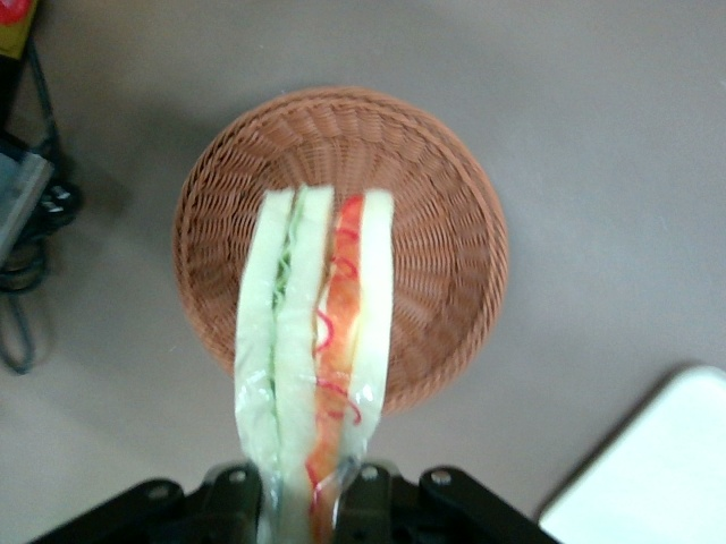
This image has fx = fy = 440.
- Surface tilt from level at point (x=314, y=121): 55°
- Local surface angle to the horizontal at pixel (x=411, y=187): 8°
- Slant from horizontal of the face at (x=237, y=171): 60°
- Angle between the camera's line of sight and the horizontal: 75°
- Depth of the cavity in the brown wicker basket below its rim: 0.043 metres
